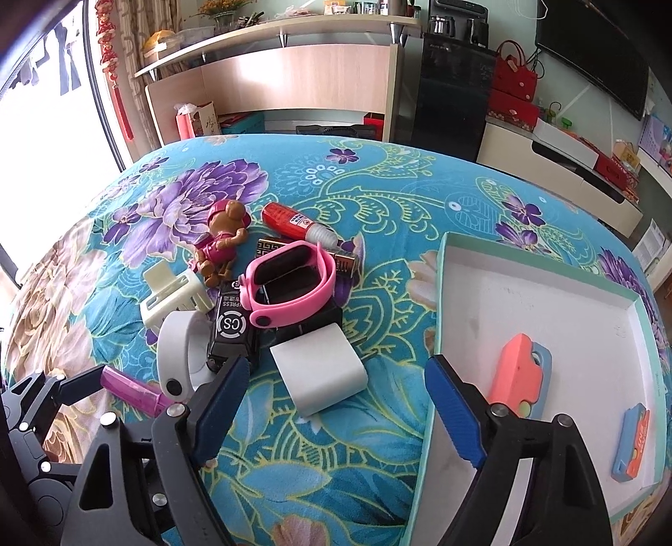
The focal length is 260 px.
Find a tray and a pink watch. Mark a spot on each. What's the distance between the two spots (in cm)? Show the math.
Tray: pixel (498, 290), depth ~ 18.3 cm
Pink watch: pixel (292, 311), depth ~ 13.4 cm
Offset in the image plane ~ 15.8 cm
Depth offset = 18.3 - 13.4 = 4.9 cm
Distance = sqrt(offset in the image plane**2 + depth offset**2) = sqrt(15.8**2 + 4.9**2) = 16.5 cm
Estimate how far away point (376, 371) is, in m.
0.15
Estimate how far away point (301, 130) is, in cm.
112.9
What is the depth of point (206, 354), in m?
0.15
